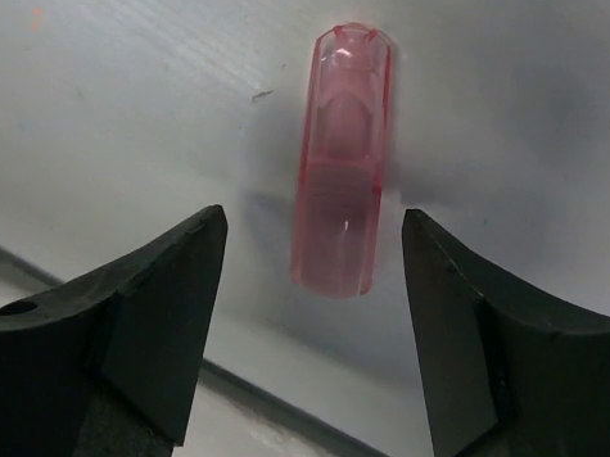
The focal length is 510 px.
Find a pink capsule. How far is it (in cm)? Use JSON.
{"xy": [347, 112], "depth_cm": 14.0}
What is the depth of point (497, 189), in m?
0.150
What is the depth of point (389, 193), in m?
0.155
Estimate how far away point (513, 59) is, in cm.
13.4
